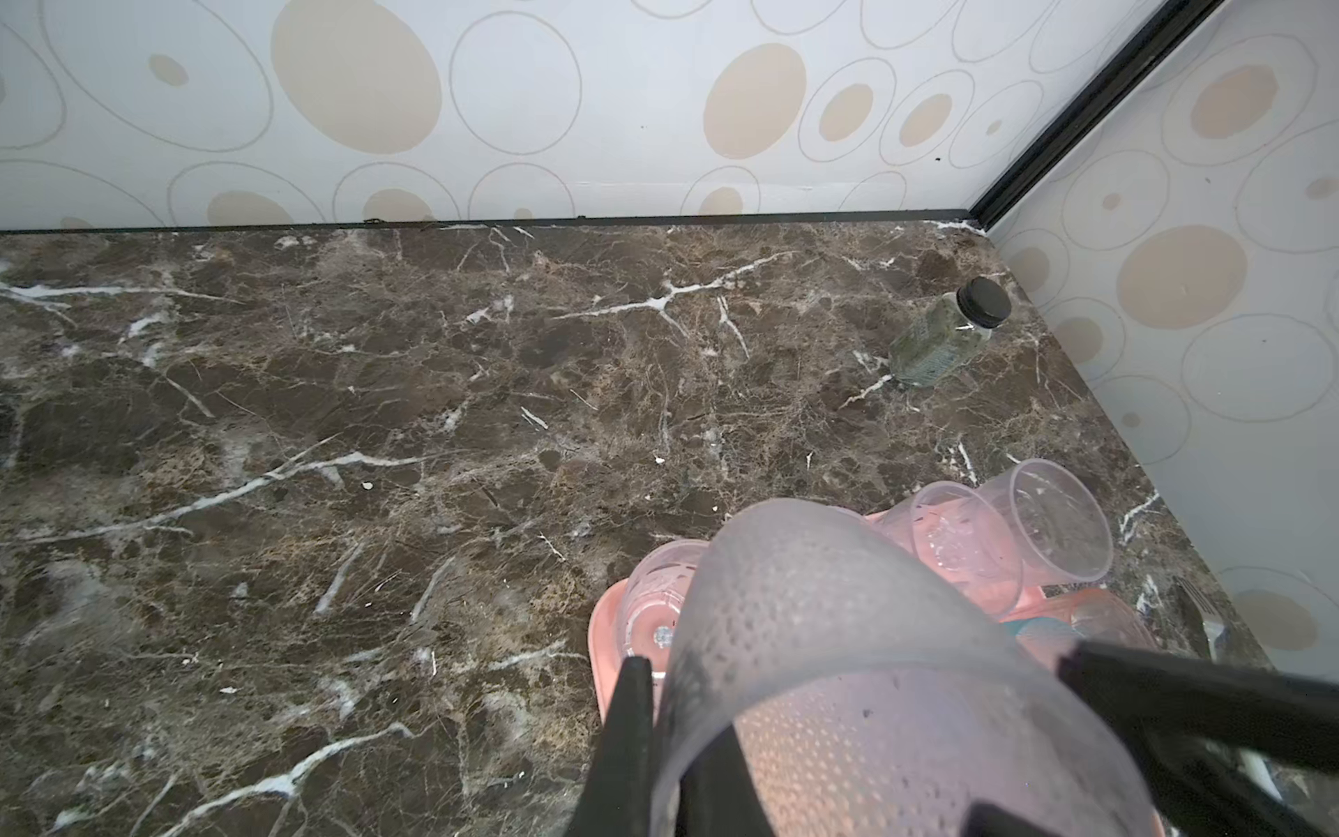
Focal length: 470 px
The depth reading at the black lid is forty centimetres.
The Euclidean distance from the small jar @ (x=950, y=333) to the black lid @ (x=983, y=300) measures three centimetres.
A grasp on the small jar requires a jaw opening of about six centimetres.
